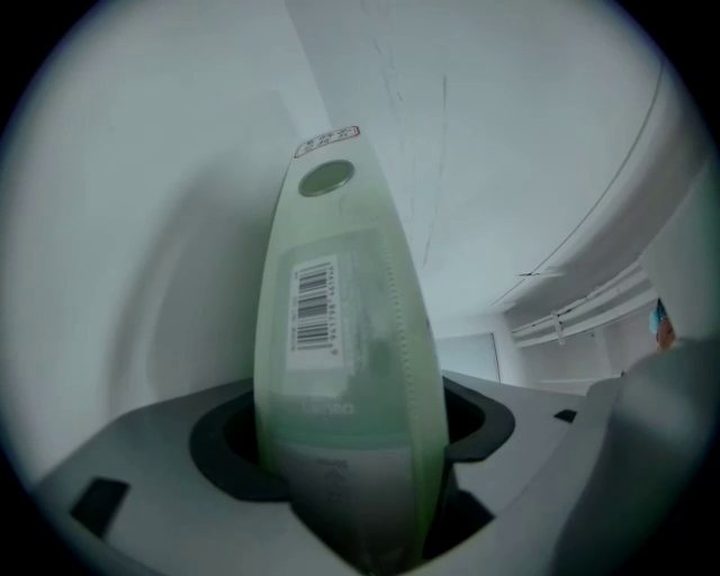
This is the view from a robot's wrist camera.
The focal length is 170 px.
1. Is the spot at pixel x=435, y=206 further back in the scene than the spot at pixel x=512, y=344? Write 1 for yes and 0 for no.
0
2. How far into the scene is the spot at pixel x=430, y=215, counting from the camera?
Roughly 68.7 centimeters.
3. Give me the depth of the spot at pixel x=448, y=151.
Roughly 42.9 centimeters.
